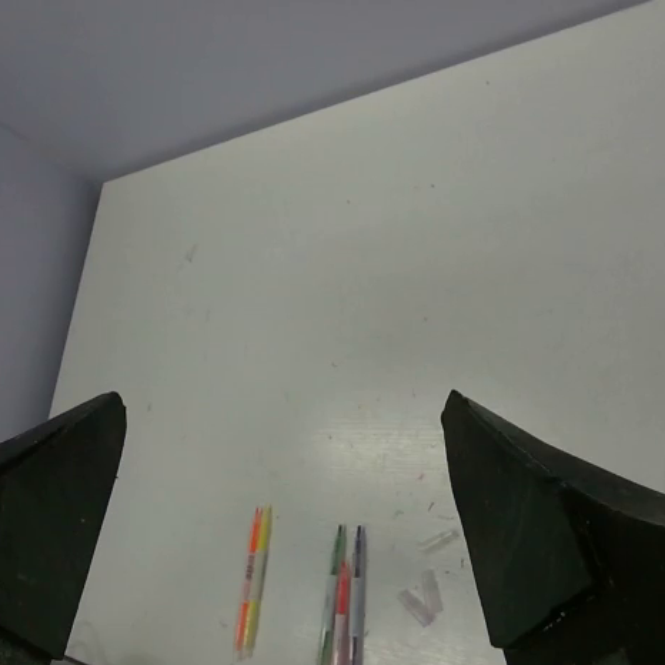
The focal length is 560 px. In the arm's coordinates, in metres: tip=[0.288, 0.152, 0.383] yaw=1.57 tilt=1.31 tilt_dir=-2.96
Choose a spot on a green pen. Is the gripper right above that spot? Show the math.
Green pen: at (326, 642)
Going straight down, the gripper lands at: (565, 510)
Offset right in the picture ≈ -0.221 m
Offset up in the picture ≈ -0.107 m
Picture right, in the arm's axes = (cos(yaw), sin(yaw)) = (cos(1.57), sin(1.57)) = (0.001, 1.000)
Picture up, in the arm's axes = (-sin(yaw), cos(yaw)) = (-1.000, 0.001)
Move = offset right × picture right + offset up × picture up = -0.221 × (0.001, 1.000) + (-0.107) × (-1.000, 0.001) = (0.107, -0.221) m
New position = tip + move = (0.288, 0.152) + (0.107, -0.221) = (0.395, -0.069) m
Distance to move = √(0.107² + (-0.221)²) = 0.246 m
Lined up (within 0.02 m)? 0.246 ≥ 0.02, so no
